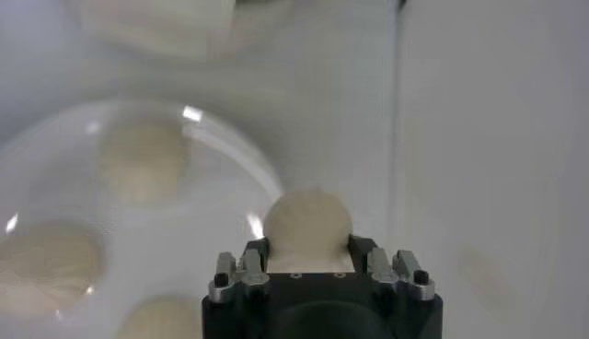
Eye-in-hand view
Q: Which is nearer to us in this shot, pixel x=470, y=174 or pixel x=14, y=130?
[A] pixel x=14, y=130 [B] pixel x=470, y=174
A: [A]
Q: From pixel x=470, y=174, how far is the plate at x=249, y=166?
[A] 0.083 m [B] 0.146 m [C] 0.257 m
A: [C]
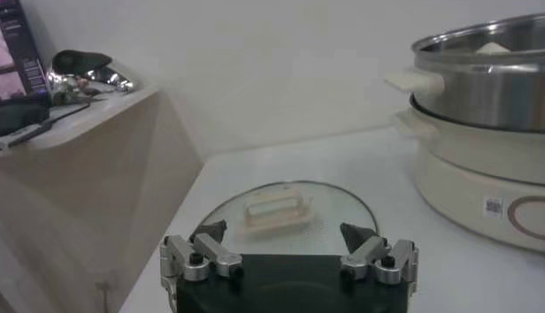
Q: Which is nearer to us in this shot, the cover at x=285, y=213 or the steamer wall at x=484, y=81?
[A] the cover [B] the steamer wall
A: [B]
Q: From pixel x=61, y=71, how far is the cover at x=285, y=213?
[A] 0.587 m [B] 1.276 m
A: [A]
